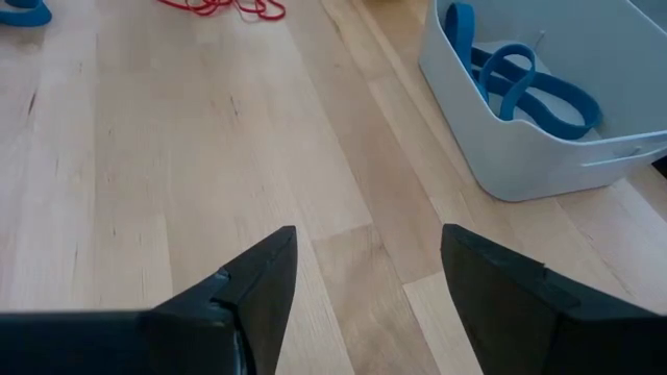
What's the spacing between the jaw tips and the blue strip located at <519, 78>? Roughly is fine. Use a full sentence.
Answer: The Euclidean distance from the gripper fingertips to the blue strip located at <519, 78> is 28cm.
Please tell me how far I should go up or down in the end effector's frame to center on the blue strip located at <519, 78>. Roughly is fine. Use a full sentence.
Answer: The up/down move of the end effector in its own frame that lines it up with the blue strip located at <519, 78> is 4cm up.
